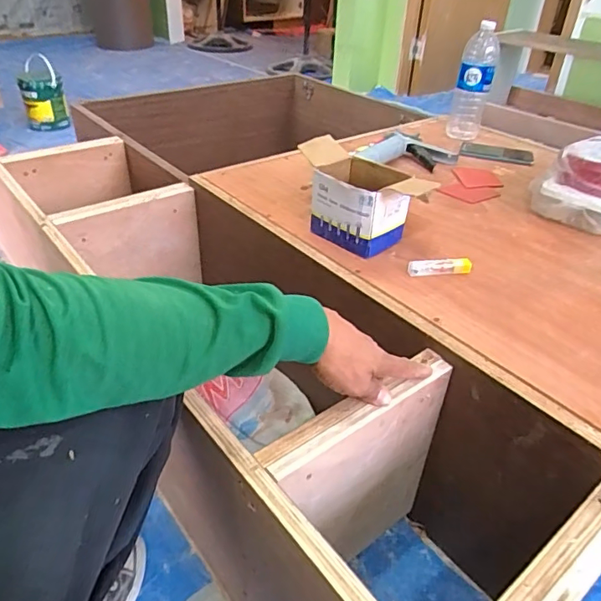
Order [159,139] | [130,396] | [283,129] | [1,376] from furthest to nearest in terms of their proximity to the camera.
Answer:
[283,129] > [159,139] > [130,396] > [1,376]

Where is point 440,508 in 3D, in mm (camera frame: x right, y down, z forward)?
(198, 294, 721)

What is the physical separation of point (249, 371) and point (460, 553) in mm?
475

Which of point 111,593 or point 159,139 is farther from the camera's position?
point 159,139

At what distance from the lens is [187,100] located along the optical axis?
1.577m

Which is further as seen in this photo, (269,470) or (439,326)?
(439,326)

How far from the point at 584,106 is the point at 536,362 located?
170.7 cm

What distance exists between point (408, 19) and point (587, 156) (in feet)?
7.027

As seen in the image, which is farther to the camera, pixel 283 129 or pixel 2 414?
pixel 283 129

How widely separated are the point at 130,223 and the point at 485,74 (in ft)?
2.639

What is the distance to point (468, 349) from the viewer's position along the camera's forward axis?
597mm

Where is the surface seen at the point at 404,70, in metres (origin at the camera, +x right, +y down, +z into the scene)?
(0.526, -1.159, 2.574)

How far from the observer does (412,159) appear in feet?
3.486

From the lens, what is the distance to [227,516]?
0.566 metres

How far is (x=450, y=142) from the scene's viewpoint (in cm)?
118.2

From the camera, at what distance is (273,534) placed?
45.7 cm

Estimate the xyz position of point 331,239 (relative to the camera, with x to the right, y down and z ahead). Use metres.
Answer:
(0.048, -0.093, 0.782)

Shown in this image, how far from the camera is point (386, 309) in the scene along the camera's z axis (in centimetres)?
66.3

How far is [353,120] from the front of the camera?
5.308ft

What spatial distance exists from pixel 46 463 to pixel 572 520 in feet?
1.449

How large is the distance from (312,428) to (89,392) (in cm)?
22.4

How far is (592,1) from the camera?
1.766 metres

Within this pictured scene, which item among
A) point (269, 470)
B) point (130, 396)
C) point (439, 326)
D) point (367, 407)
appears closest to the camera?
point (130, 396)
